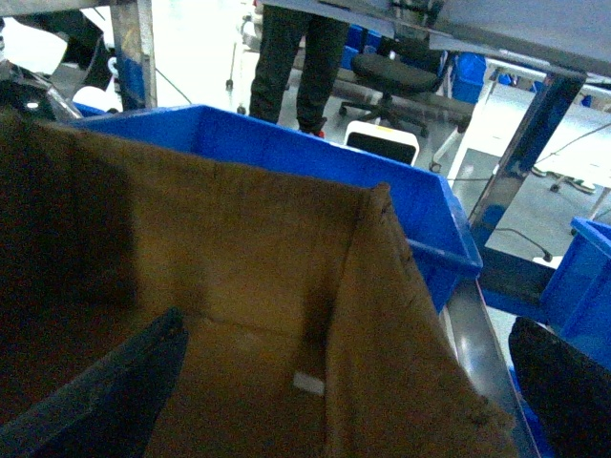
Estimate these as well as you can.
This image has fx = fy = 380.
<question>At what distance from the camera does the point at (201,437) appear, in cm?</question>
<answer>30.8 cm.</answer>
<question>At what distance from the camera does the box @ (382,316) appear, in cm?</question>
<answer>24.1 cm.</answer>
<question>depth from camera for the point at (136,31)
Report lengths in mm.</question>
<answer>670 mm.</answer>
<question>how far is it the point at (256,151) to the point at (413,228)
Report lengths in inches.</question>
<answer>13.2 in.</answer>
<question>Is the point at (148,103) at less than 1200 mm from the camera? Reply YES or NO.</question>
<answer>YES.</answer>
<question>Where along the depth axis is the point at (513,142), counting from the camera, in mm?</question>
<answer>645 mm.</answer>
